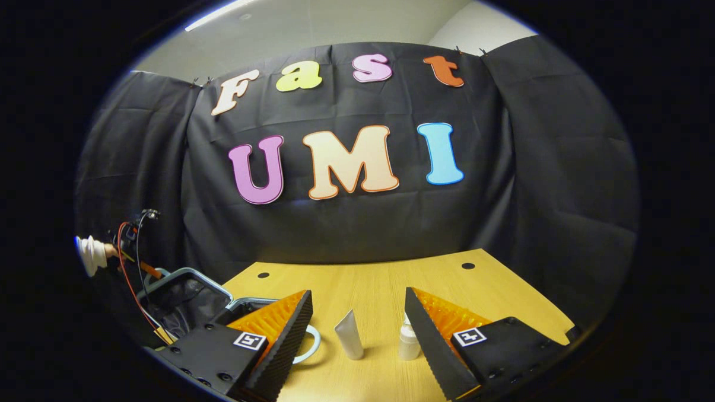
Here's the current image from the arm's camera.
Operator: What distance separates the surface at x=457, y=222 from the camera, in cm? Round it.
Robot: In camera coordinates, the surface at x=457, y=222 has a depth of 74 centimetres.
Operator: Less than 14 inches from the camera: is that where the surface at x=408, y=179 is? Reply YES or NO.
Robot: NO
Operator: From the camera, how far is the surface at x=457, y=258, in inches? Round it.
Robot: The camera sees the surface at x=457, y=258 at a depth of 27 inches.
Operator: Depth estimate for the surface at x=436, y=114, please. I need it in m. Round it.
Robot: The surface at x=436, y=114 is at a depth of 0.71 metres.
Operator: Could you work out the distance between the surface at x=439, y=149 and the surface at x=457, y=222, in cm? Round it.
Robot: The real-world distance between the surface at x=439, y=149 and the surface at x=457, y=222 is approximately 36 centimetres.
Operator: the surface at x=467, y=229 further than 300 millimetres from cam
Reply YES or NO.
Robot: YES
